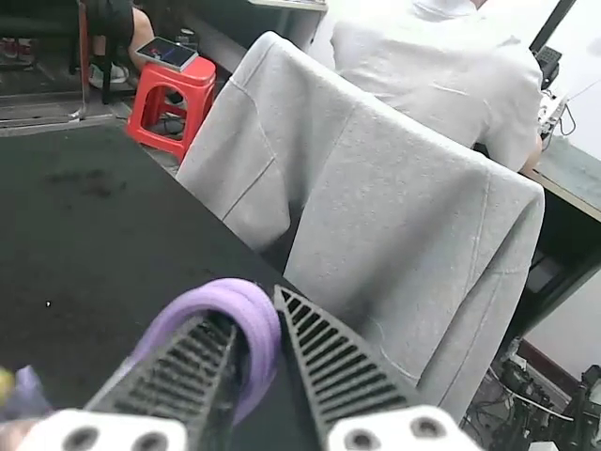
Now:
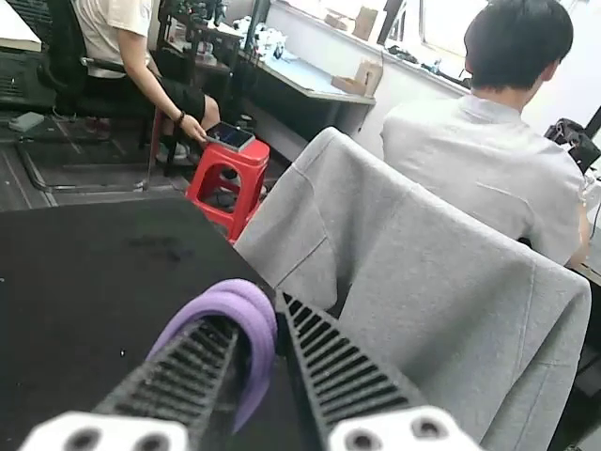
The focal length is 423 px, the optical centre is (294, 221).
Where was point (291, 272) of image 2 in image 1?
[240, 200]
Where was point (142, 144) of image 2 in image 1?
[72, 68]
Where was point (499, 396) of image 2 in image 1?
[452, 306]
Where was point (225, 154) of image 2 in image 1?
[166, 75]
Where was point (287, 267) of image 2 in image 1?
[235, 194]
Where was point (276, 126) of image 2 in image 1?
[221, 40]
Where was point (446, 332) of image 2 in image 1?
[400, 248]
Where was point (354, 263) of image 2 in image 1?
[305, 185]
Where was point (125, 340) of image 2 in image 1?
[52, 288]
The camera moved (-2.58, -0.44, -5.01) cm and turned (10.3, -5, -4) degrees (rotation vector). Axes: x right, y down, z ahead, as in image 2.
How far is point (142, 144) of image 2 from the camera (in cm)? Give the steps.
In image 1: (72, 68)
Lens distortion: small
Corrected for the turn = (72, 68) rotated by (-10.3, 5, 4) degrees = (134, 141)
Disparity in x = 134 - 142 = -8 px, too small to triangulate
Depth by eye: about 239.3 cm
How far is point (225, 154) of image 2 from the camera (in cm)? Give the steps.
In image 1: (166, 75)
Lens distortion: small
Corrected for the turn = (166, 75) rotated by (-10.3, 5, 4) degrees = (217, 151)
Disparity in x = 217 - 225 = -8 px, too small to triangulate
Depth by eye: about 185.7 cm
